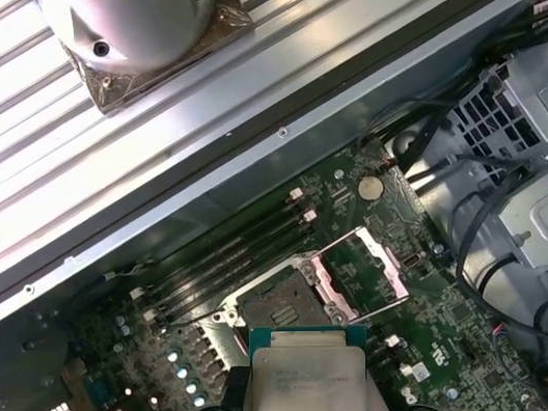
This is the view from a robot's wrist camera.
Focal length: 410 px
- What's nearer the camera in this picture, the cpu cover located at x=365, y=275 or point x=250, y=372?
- point x=250, y=372
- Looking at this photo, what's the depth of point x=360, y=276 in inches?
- around 12.9 inches
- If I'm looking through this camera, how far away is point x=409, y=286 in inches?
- around 12.8 inches
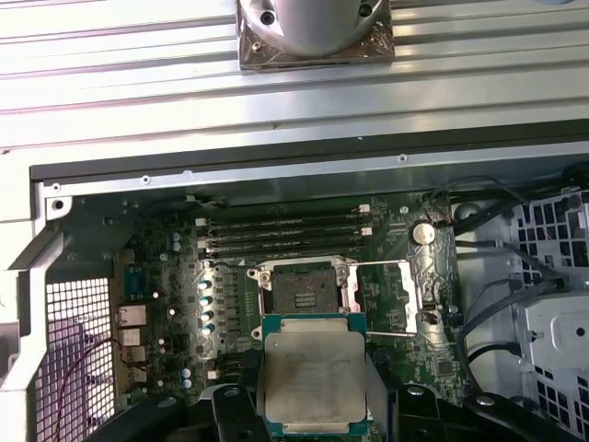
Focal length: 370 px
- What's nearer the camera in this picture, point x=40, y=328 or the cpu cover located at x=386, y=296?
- point x=40, y=328
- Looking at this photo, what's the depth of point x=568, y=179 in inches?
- around 11.4 inches
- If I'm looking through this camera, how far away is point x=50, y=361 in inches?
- around 9.0 inches
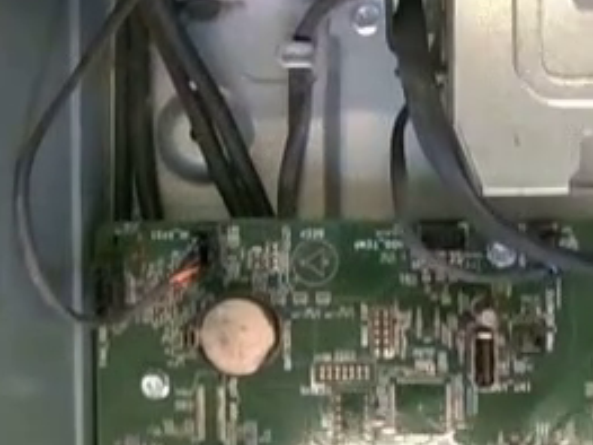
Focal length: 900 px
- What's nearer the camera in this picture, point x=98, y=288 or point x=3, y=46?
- point x=3, y=46
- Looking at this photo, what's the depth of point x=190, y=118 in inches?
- around 10.1 inches
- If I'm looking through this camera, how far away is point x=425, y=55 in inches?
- around 6.7 inches
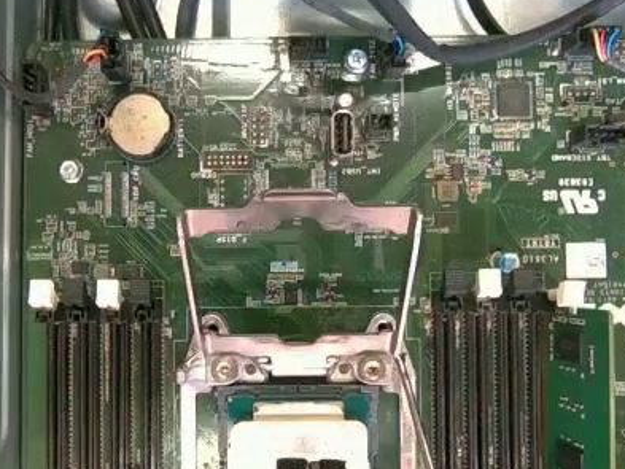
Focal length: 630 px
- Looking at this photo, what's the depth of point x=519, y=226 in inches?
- around 8.2 inches
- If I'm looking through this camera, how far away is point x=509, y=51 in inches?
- around 8.1 inches
